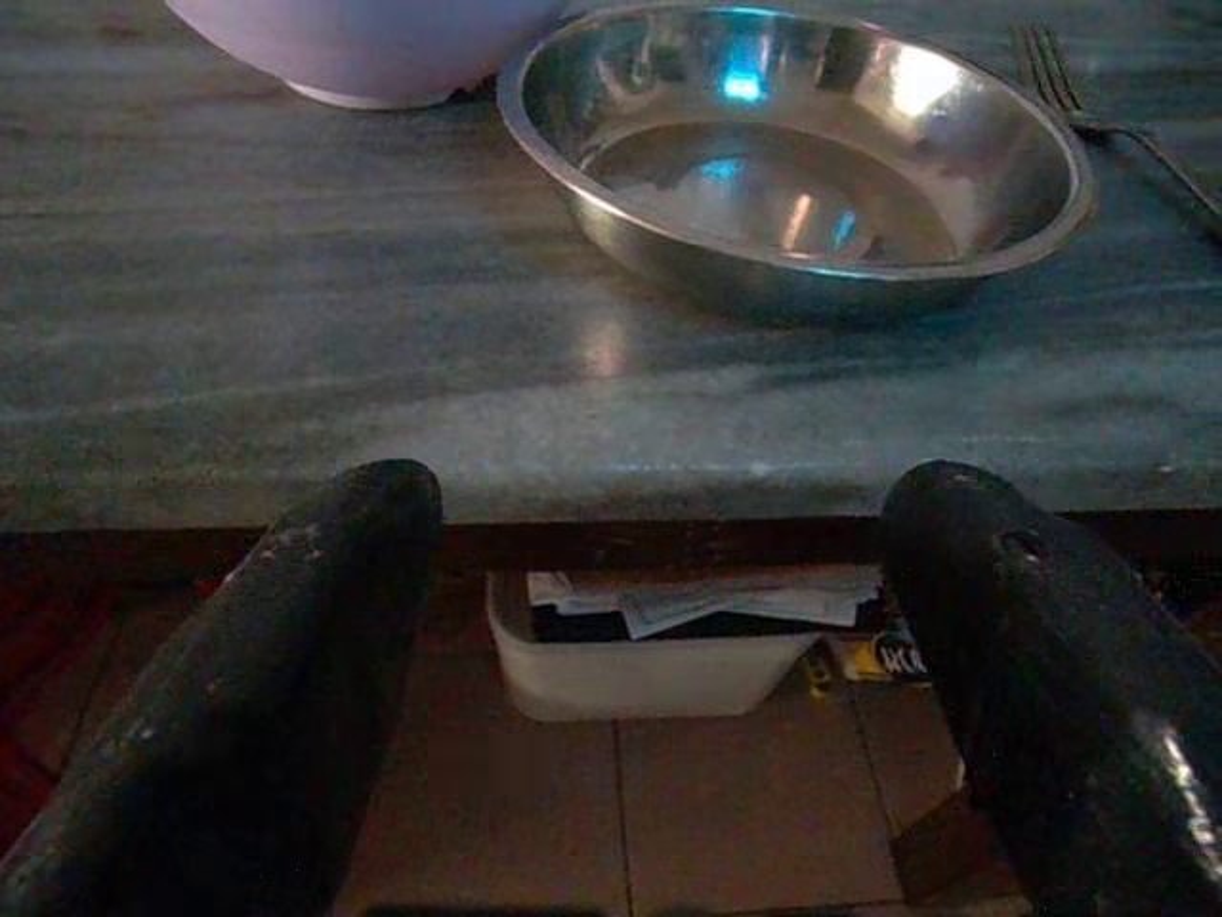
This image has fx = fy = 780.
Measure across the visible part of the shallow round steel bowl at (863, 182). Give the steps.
Actual size ≈ 13.8 cm
Opposite edges: (498, 109), (1078, 225)
Size in the image = √((1078 - 498)² + (225 - 109)²) = 591 px
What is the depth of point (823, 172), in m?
0.231
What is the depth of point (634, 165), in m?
0.227
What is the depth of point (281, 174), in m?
0.208
